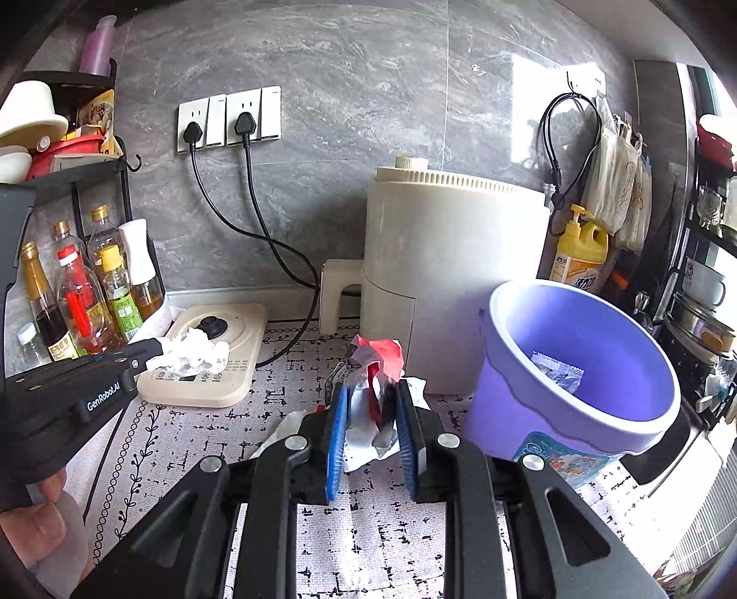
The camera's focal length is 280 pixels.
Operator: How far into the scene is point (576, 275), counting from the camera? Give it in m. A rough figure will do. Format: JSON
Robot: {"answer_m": 0.46}
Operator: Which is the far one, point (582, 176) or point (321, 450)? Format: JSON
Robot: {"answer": "point (582, 176)"}
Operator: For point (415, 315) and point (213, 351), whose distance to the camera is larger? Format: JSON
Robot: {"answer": "point (415, 315)"}
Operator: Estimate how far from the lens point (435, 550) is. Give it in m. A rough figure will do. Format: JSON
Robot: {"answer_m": 0.17}
